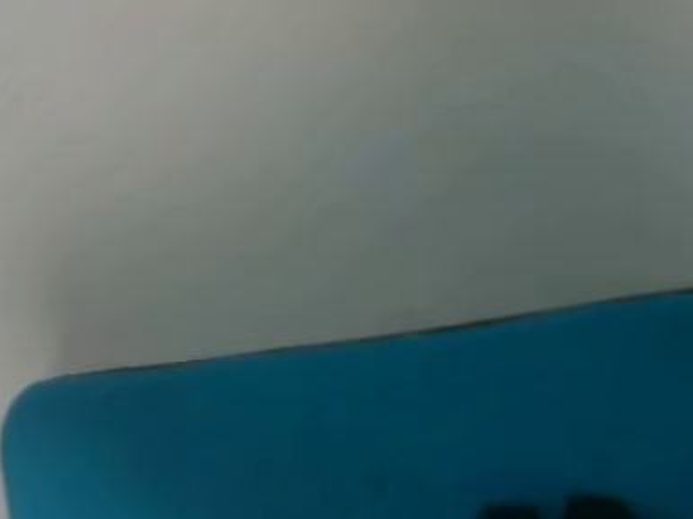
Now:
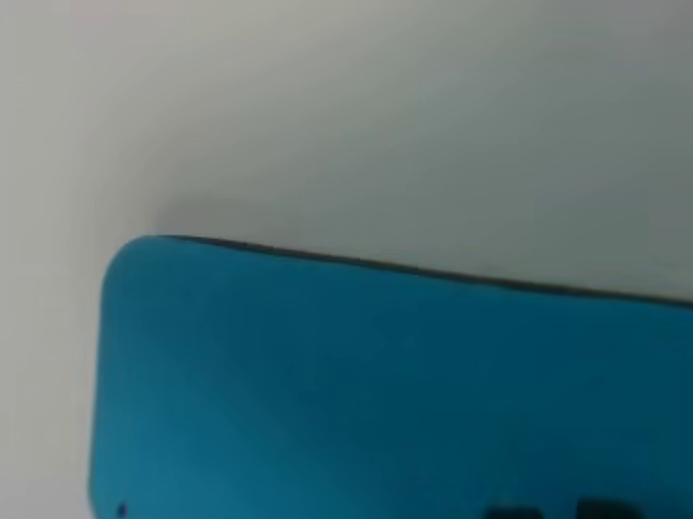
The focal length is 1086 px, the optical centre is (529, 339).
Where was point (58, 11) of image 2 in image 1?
out of view
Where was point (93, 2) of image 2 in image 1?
out of view
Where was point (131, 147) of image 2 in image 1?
out of view
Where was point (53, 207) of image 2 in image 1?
out of view
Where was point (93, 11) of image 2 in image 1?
out of view
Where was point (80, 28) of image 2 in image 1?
out of view
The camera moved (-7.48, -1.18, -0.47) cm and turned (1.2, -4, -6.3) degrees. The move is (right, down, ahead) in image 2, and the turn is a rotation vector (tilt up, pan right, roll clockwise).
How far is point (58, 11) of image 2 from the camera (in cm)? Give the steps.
Same point in image 1: out of view, so can't triangulate
Estimated depth ≈ 17.2 cm
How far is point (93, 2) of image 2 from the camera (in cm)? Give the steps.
Same point in image 1: out of view, so can't triangulate
Estimated depth ≈ 17.0 cm
